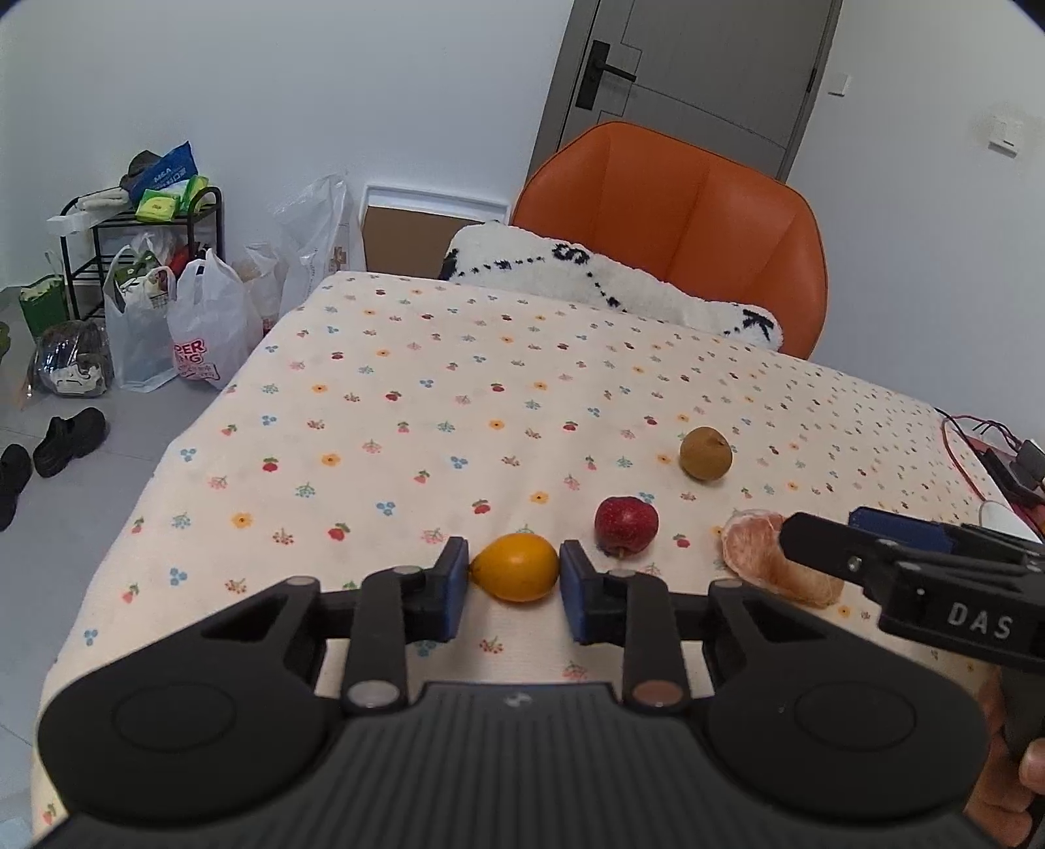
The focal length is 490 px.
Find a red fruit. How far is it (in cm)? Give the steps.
Pixel: (626, 525)
Edges: (626, 496), (626, 558)
Size in pixels = 558 − 496 = 62 px
Actual size ≈ 2.4 cm
Depth = focal length × actual size ÷ size in pixels = 490 × 2.4 ÷ 62 = 19.0 cm
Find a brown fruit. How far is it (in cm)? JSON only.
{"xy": [705, 453], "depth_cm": 22.6}
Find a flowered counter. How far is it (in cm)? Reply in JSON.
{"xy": [405, 418], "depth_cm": 22.0}
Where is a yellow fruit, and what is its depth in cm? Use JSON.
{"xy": [515, 565], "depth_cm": 15.2}
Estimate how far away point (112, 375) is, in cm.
110.9
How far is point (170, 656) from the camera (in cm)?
5.6
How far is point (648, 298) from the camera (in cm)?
61.3
